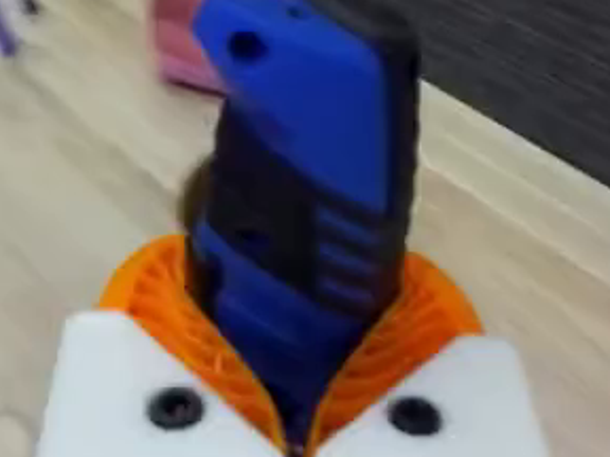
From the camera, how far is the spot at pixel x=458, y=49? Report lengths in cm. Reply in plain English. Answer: The distance from the camera to the spot at pixel x=458, y=49 is 205.5 cm.
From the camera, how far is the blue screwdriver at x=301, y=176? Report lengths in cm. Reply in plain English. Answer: The distance from the camera to the blue screwdriver at x=301, y=176 is 15.8 cm.
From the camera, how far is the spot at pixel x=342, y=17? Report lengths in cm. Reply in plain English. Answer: The distance from the camera to the spot at pixel x=342, y=17 is 15.7 cm.
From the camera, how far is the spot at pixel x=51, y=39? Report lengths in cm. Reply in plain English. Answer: The distance from the camera to the spot at pixel x=51, y=39 is 86.5 cm.
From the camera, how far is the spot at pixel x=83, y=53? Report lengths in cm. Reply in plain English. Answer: The distance from the camera to the spot at pixel x=83, y=53 is 84.7 cm.
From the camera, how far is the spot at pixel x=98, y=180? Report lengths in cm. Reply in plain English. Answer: The distance from the camera to the spot at pixel x=98, y=180 is 73.7 cm.
